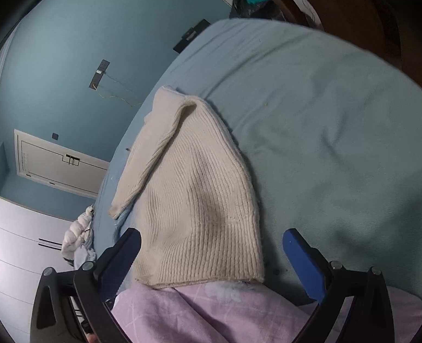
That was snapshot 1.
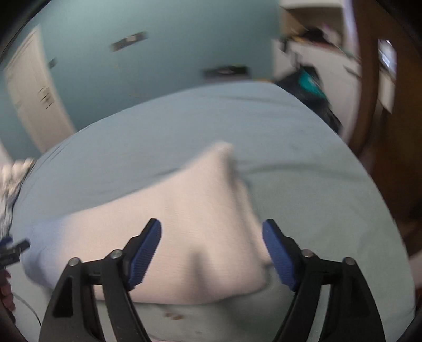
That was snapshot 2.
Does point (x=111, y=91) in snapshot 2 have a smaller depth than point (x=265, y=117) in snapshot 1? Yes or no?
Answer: no
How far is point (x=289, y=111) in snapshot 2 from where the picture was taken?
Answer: about 42.6 cm
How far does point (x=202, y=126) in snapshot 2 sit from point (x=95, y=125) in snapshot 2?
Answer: about 58.1 cm
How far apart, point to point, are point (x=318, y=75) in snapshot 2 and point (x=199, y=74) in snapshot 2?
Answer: about 105.7 cm
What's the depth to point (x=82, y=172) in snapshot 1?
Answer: about 188.2 cm
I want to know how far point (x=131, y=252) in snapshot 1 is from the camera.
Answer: about 8.4 cm
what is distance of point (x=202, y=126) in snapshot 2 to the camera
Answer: about 40.8 cm
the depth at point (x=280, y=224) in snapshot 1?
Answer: about 14.0 cm
